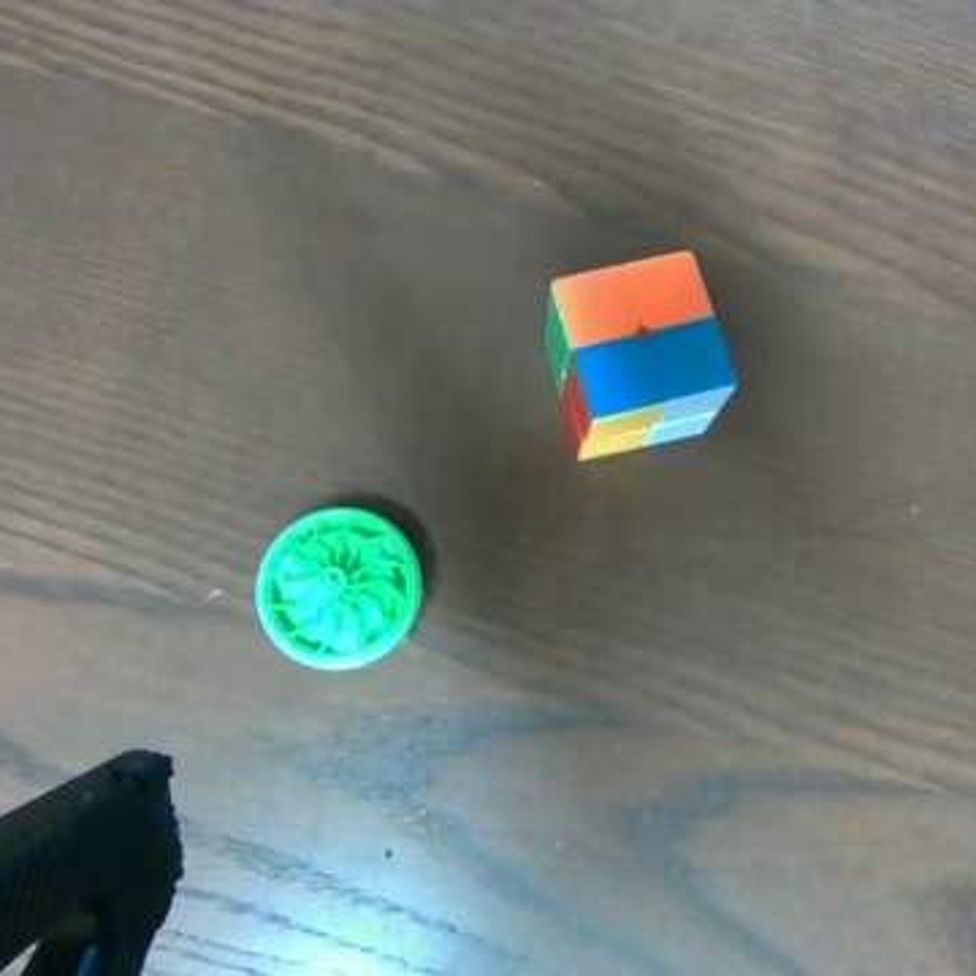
The horizontal direction the multicoloured cube seen at (638, 356) must move in the image to reach the green round toy is left.
Vertical direction of the multicoloured cube seen at (638, 356) from the green round toy in the frame: up
